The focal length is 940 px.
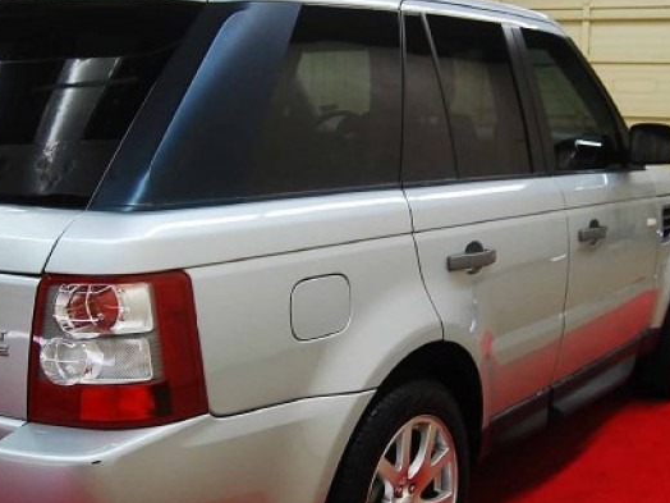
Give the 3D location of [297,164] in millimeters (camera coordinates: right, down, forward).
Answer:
(-80, -182, 2005)

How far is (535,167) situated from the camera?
112 inches

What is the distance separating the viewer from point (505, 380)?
8.62 ft

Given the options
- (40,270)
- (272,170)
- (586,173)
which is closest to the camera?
(40,270)

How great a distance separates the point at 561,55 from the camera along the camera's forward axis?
3.33m

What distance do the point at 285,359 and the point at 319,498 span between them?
33 centimetres

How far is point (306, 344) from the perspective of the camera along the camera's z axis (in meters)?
1.88

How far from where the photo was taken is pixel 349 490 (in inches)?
79.2

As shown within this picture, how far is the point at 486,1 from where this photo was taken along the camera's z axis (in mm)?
2860

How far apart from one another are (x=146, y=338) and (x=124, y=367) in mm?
63

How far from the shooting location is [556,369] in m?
2.94

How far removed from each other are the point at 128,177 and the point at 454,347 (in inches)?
39.8

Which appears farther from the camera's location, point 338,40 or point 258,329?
point 338,40

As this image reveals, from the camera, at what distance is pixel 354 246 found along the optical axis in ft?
6.63

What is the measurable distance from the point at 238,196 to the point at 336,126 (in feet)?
1.29

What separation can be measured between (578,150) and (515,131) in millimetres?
407

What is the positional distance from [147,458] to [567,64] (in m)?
2.31

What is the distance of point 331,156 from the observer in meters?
2.10

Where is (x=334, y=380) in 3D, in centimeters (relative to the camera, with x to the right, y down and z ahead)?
(0, 27, 194)

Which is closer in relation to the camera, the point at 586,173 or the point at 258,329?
the point at 258,329

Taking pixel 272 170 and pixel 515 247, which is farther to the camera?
pixel 515 247

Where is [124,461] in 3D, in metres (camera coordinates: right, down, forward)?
(-0.36, 0.36, 1.59)

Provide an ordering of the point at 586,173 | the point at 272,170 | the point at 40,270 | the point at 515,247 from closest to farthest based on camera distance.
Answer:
the point at 40,270 → the point at 272,170 → the point at 515,247 → the point at 586,173
